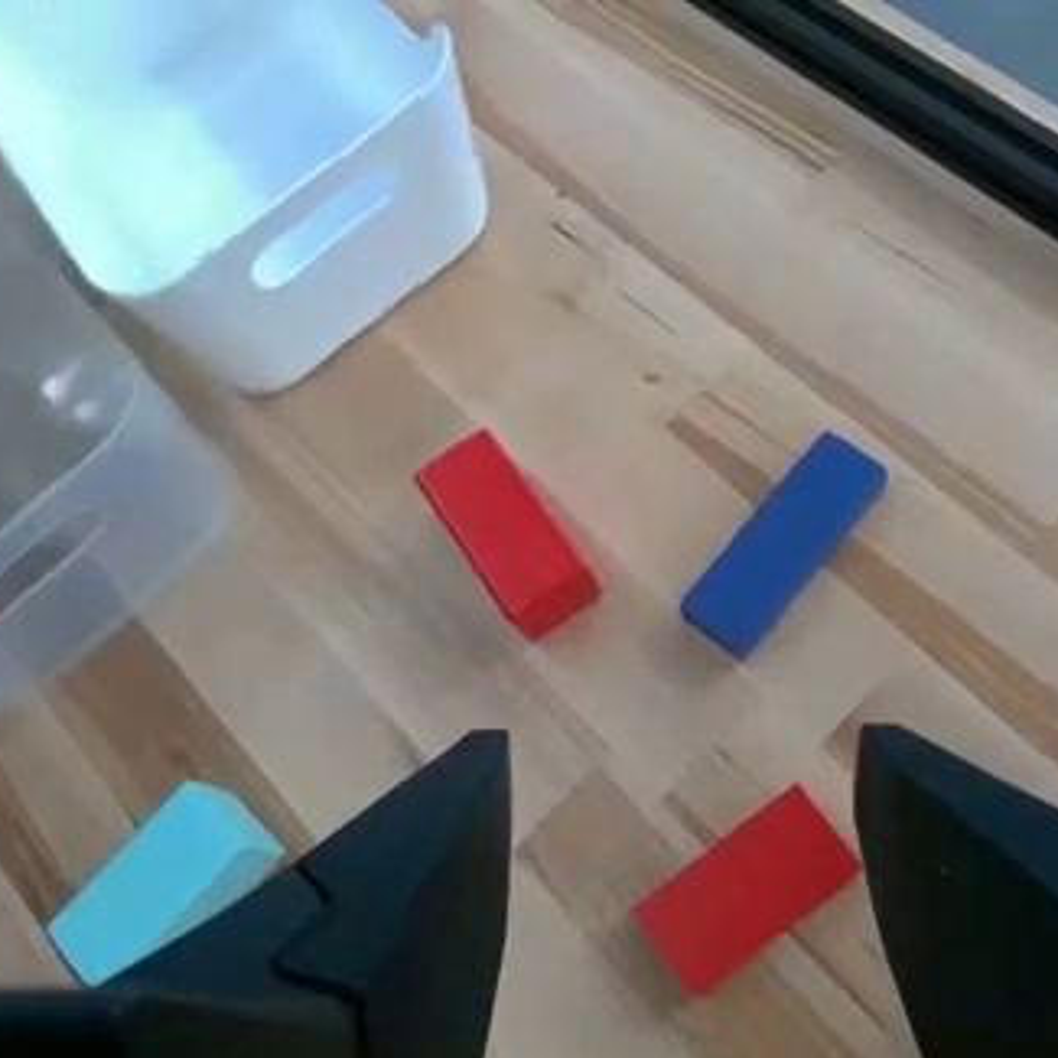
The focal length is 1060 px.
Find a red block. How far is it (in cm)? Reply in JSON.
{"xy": [776, 867], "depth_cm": 30.0}
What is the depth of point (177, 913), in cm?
31.1
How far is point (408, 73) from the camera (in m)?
0.436
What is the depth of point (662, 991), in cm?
30.9
